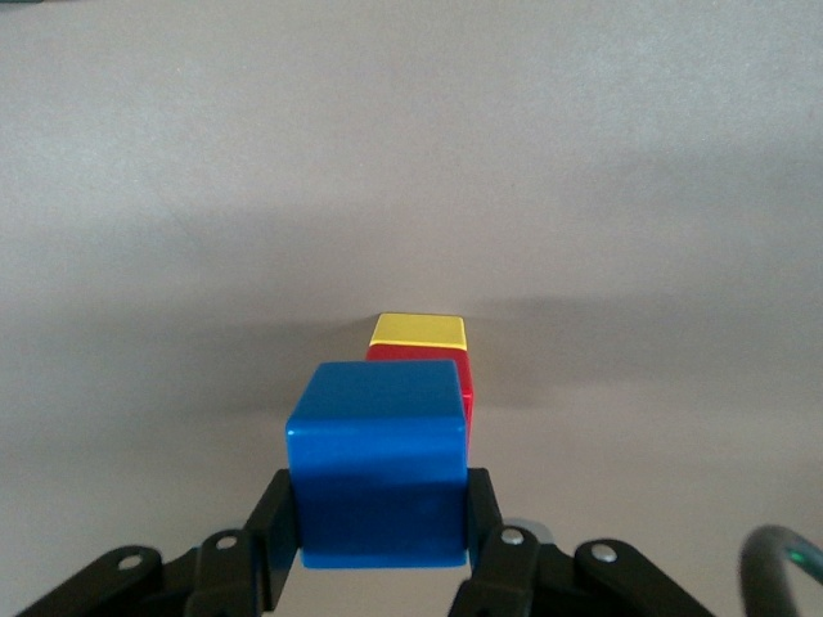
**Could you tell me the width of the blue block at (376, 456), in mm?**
49 mm

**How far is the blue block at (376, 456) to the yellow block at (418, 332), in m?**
0.135 m

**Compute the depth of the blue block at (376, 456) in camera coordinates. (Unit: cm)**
13.6 cm

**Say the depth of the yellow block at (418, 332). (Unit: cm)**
26.6 cm

